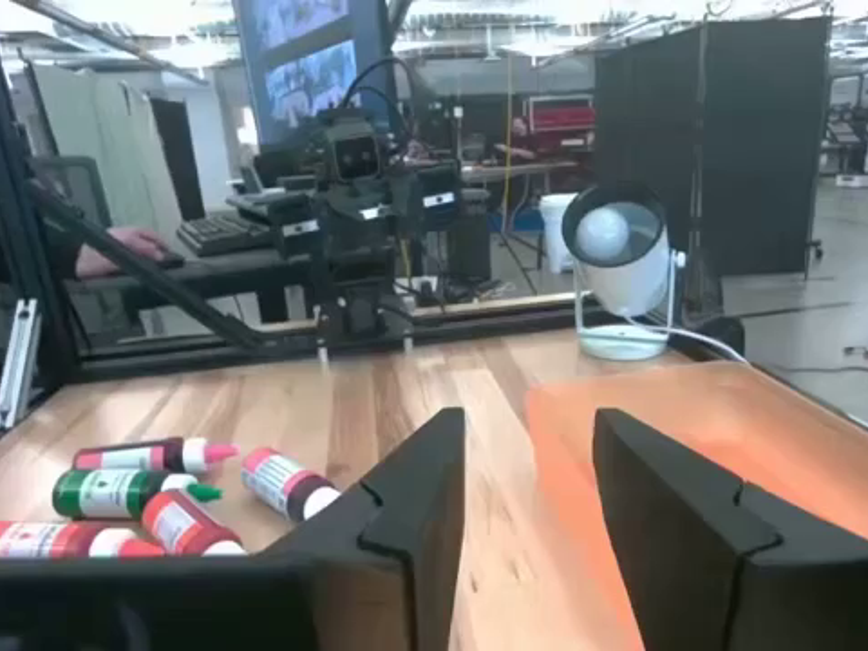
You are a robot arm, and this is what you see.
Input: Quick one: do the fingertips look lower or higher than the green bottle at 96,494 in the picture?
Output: Higher
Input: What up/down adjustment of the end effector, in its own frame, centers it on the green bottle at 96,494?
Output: Down 196mm
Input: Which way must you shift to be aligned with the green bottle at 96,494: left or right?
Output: Left
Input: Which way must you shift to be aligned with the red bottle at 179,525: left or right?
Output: Left
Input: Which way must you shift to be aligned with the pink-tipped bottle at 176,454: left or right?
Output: Left
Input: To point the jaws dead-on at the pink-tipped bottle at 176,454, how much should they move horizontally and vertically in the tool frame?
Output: Left 241mm; down 193mm
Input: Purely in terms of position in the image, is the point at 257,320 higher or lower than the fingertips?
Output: Higher
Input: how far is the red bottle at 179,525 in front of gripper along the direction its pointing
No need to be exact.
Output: ~199mm
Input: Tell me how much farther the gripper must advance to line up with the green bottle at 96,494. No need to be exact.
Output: ~247mm
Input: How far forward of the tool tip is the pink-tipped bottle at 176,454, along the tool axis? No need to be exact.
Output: ~293mm
